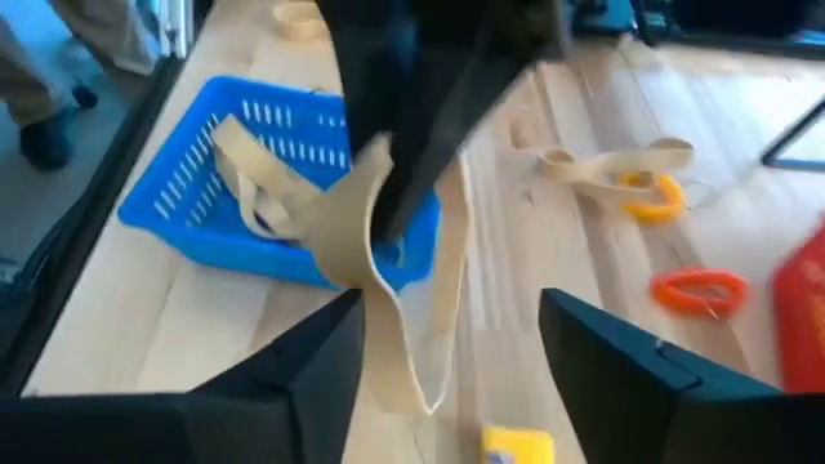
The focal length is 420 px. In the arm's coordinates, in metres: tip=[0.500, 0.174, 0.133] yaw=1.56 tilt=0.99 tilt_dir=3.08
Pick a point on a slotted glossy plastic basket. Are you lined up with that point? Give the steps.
Slotted glossy plastic basket: at (178, 205)
Where the gripper would land if lowered vertically: (424, 417)
Offset right in the picture ≈ -0.141 m
Offset up in the picture ≈ 0.099 m
Picture right, in the arm's axes = (cos(yaw), sin(yaw)) = (cos(1.56), sin(1.56)) = (0.011, 1.000)
Picture up, in the arm's axes = (-sin(yaw), cos(yaw)) = (-1.000, 0.011)
Move = offset right × picture right + offset up × picture up = -0.141 × (0.011, 1.000) + 0.099 × (-1.000, 0.011) = (-0.101, -0.140) m
Goal = tip + move = (0.500, 0.174) + (-0.101, -0.140) = (0.399, 0.034) m
Length of the move = √((-0.101)² + (-0.140)²) = 0.173 m
Lined up (within 0.02 m)? 0.173 ≥ 0.02, so no
